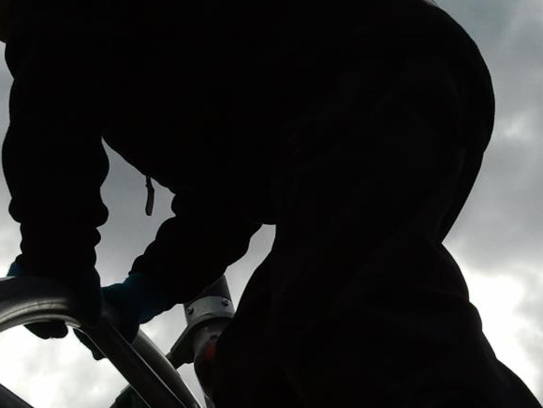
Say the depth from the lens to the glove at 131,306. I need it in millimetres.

1276

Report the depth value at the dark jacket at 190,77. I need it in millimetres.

1212

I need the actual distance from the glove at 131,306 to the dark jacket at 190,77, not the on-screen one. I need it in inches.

9

